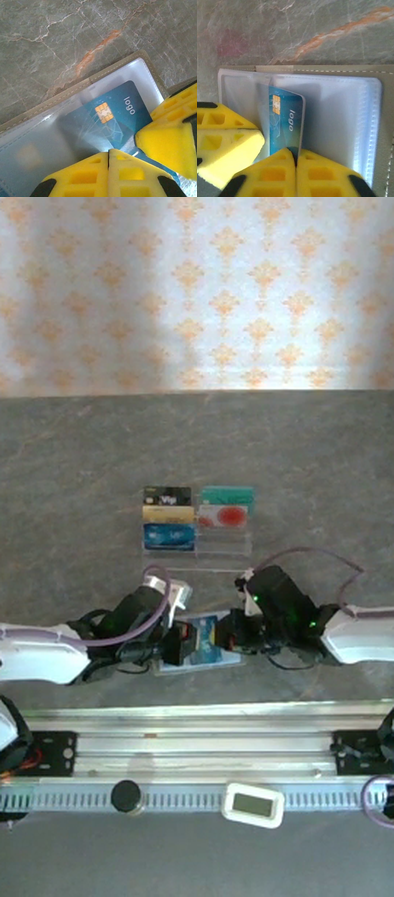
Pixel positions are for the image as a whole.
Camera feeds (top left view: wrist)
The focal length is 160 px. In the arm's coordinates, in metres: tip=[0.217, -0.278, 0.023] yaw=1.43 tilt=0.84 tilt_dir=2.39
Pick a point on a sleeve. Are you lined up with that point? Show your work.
Sleeve: pixel (111, 119)
Spot straight below the gripper: (100, 156)
Gap right in the image ≈ 0.001 m
Gap up in the image ≈ 0.023 m
Image right, in the arm's axes = (cos(yaw), sin(yaw)) = (cos(1.43), sin(1.43)) = (0.140, 0.990)
Image up, in the arm's axes = (-sin(yaw), cos(yaw)) = (-0.990, 0.140)
Move = gap right · image right + gap up · image up = 0.001 · (0.140, 0.990) + 0.023 · (-0.990, 0.140) = (-0.023, 0.004) m
Goal = tip + move = (0.217, -0.278) + (-0.023, 0.004) = (0.194, -0.274) m
Distance to move = √((-0.023)² + 0.004²) = 0.023 m
Lined up (within 0.02 m)? 0.023 ≥ 0.02, so no
